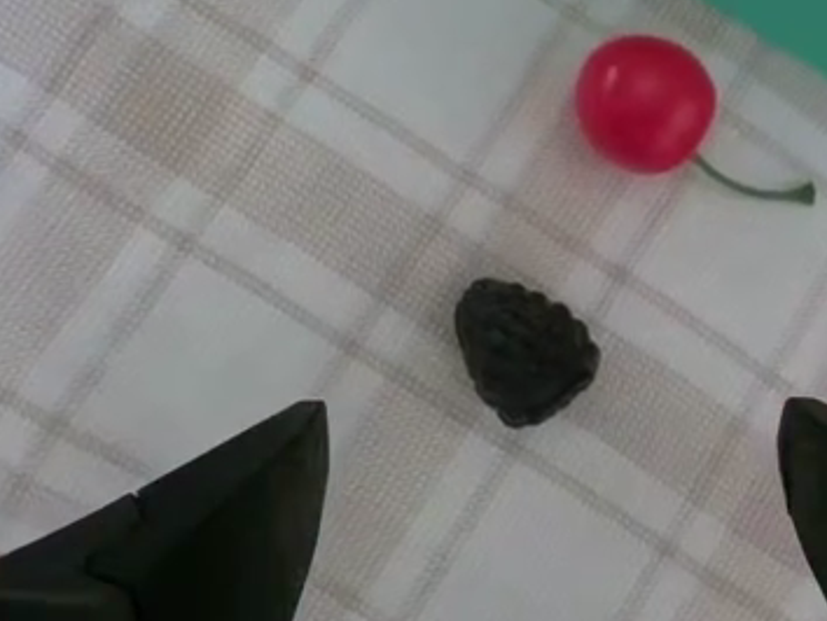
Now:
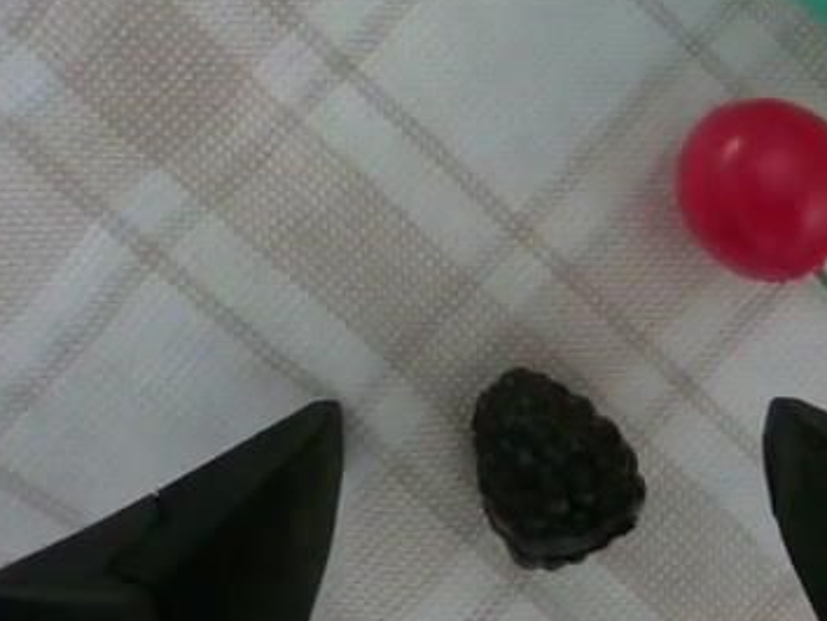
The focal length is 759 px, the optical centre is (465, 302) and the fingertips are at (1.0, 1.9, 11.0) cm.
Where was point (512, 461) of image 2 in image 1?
[486, 341]
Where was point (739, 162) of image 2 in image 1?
[617, 89]
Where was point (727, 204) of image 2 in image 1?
[614, 121]
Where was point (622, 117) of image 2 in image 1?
[529, 76]
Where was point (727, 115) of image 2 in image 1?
[602, 55]
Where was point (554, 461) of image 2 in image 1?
[519, 333]
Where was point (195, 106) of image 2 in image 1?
[198, 123]
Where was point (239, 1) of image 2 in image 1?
[219, 38]
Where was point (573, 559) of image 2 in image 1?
[550, 409]
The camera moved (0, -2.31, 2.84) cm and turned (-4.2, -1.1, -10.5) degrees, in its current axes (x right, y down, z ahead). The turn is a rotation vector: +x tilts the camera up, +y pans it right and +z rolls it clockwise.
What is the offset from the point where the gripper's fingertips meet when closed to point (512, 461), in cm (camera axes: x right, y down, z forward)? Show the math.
In image 1: (486, 341)
Lens distortion: small
With the camera's turn undone = (486, 341) rotated by (4.2, 1.1, 10.5) degrees = (498, 290)
Shift in y = 290 - 461 = -171 px
Pixels from centre = 290 - 302 = -12 px
Depth = (focal length · move down - pixels from centre · move ahead) / shift = (759 · (-2.31) - (-12) · 2.84) / (-171) = (-1753.29 - (-34.08)) / (-171) = -1719.21 / (-171) = 10.1 cm
Right of the camera = (x - centre x) · depth / focal length = (512 - 465) · 10.1 / 759 = 0.6 cm
Down from the camera = (y - centre y) · depth / focal length = (461 - 302) · 10.1 / 759 = 2.1 cm
From the fingertips = (right, down, depth) - fingertips = (0.6, 2.1, 10.1) - (1.0, 1.9, 11.0) = (-0.4, 0.2, -0.9) cm
Would closing now pinch that exact spot? yes
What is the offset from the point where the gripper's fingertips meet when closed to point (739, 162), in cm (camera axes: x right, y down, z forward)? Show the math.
In image 1: (617, 89)
Lens distortion: small
With the camera's turn undone = (617, 89) rotated by (4.2, 1.1, 10.5) degrees = (678, 61)
Shift in y = 61 - 162 = -101 px
Pixels from centre = 61 - 302 = -241 px
Depth = (focal length · move down - pixels from centre · move ahead) / shift = (759 · (-2.31) - (-241) · 2.84) / (-101) = (-1753.29 - (-684.44)) / (-101) = -1068.85 / (-101) = 10.6 cm
Right of the camera = (x - centre x) · depth / focal length = (739 - 465) · 10.6 / 759 = 3.8 cm
Down from the camera = (y - centre y) · depth / focal length = (162 - 302) · 10.6 / 759 = -2.0 cm
From the fingertips = (right, down, depth) - fingertips = (3.8, -2.0, 10.6) - (1.0, 1.9, 11.0) = (2.8, -3.9, -0.4) cm
Would closing now pinch that exact spot? no
